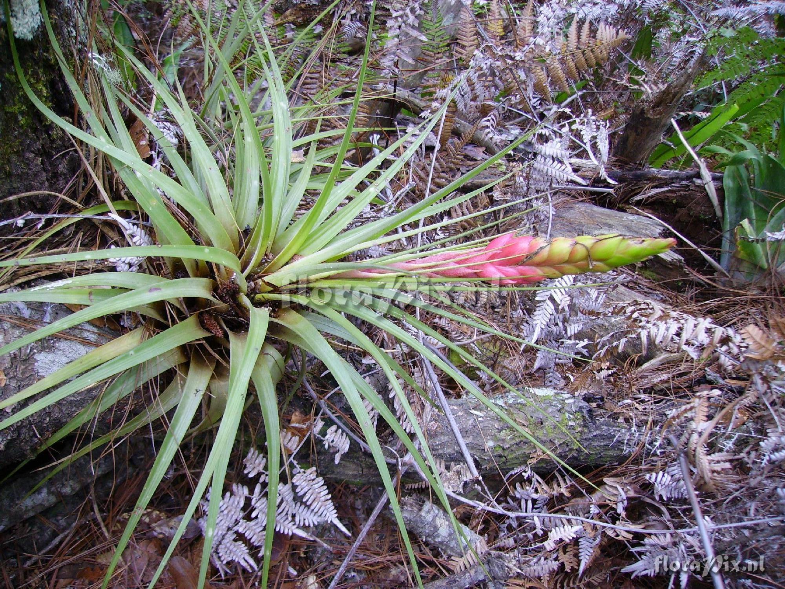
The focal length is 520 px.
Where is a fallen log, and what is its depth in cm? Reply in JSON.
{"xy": [506, 442], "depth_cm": 67.4}
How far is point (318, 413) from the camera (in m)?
0.641
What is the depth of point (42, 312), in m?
0.528
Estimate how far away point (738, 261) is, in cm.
84.1
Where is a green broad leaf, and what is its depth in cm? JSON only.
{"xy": [438, 361], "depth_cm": 49.8}
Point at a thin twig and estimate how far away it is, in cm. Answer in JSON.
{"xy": [449, 415], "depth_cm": 63.2}
